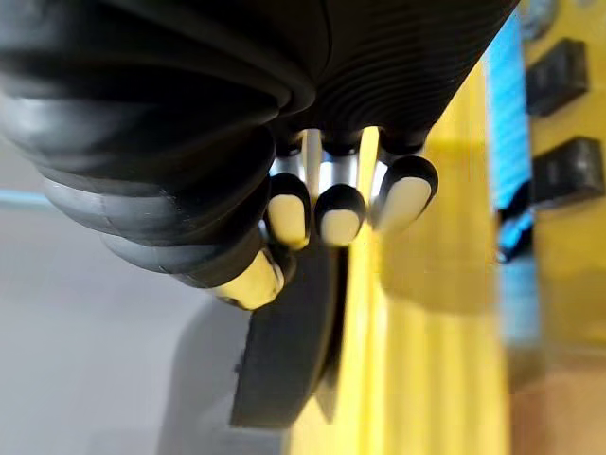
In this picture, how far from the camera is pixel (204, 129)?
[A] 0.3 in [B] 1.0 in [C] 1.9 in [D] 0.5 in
[C]
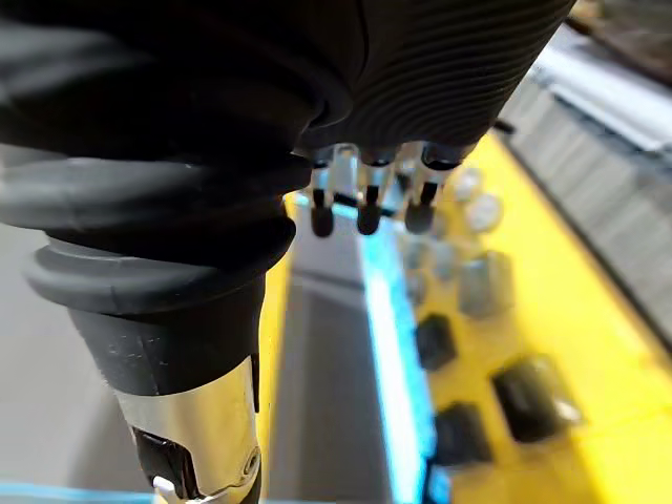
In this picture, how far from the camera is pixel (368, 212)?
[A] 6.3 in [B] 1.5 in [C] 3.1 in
[A]
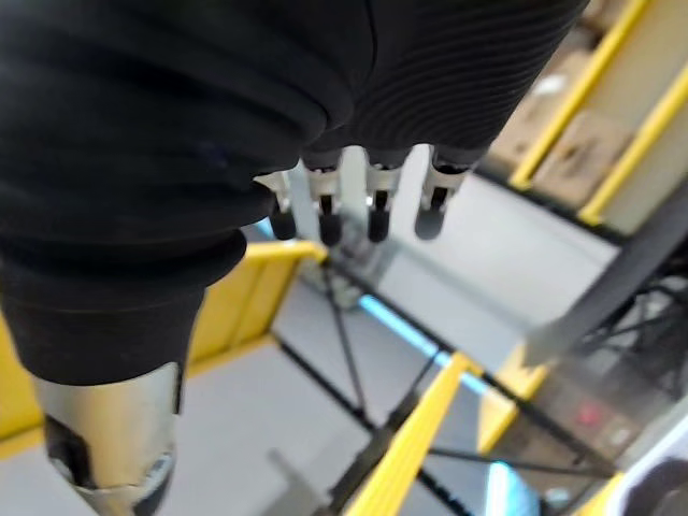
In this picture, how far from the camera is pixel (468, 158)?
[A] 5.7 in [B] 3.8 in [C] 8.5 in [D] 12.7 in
[B]
